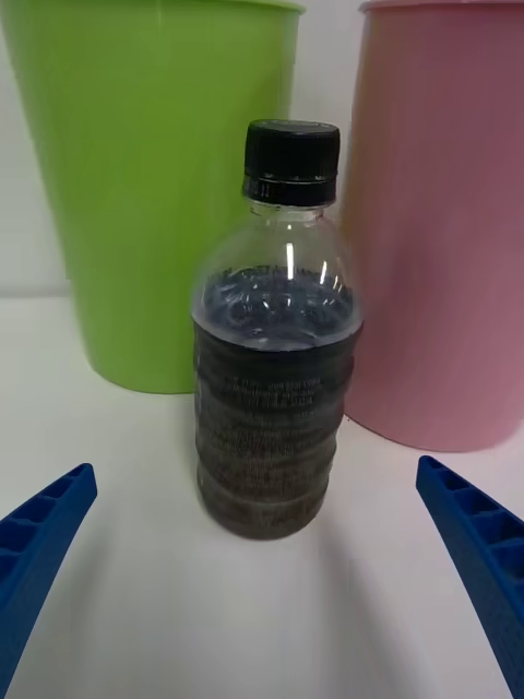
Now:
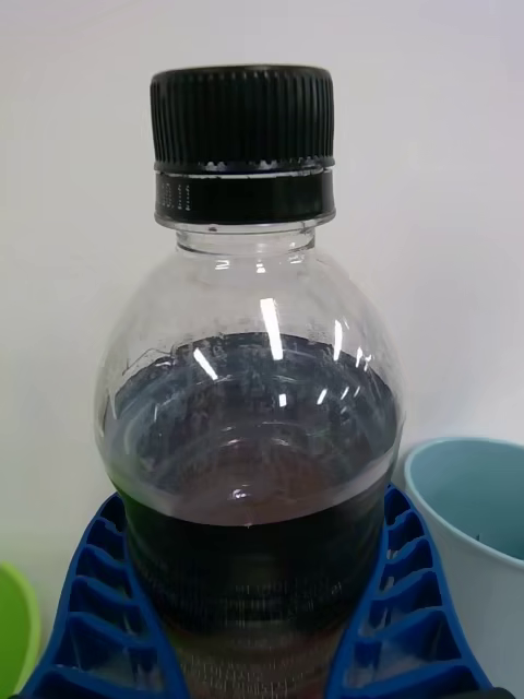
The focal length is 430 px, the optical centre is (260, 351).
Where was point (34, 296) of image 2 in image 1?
out of view
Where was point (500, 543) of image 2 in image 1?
out of view
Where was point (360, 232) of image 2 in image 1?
out of view
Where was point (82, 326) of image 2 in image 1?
out of view
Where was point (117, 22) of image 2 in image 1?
out of view
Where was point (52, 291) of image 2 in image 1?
out of view
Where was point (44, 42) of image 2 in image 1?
out of view
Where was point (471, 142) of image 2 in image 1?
out of view
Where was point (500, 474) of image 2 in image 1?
out of view
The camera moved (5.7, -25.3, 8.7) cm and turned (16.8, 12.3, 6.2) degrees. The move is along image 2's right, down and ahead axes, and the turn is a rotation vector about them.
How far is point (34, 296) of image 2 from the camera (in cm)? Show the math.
Match in image 1: out of view, so can't triangulate
Depth by eye ~ 24.7 cm
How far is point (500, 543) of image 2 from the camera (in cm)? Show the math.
Match in image 1: out of view, so can't triangulate
Depth by eye ~ 40.6 cm
